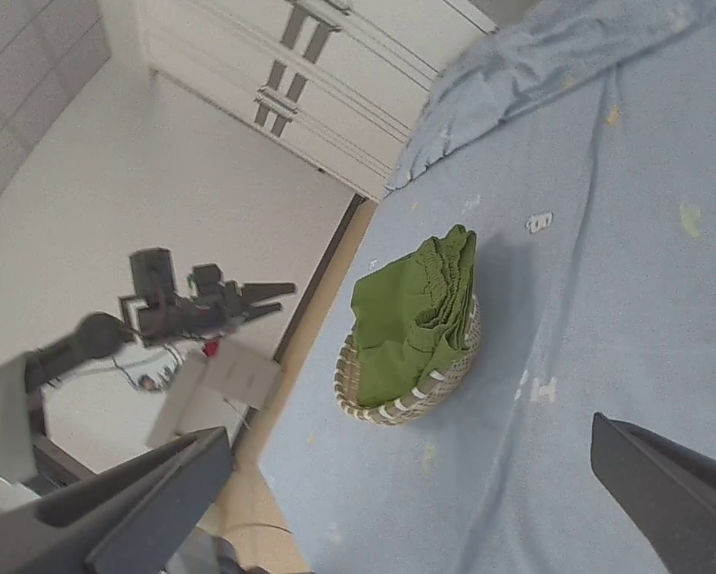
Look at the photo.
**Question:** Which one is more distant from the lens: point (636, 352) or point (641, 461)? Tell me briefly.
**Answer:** I'd go with point (636, 352).

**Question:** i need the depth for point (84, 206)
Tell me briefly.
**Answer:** It's roughly 3.02 m from the lens.

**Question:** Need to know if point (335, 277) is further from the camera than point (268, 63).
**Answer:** yes

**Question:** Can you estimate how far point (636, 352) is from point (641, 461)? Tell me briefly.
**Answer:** My estimate is 0.31 m.

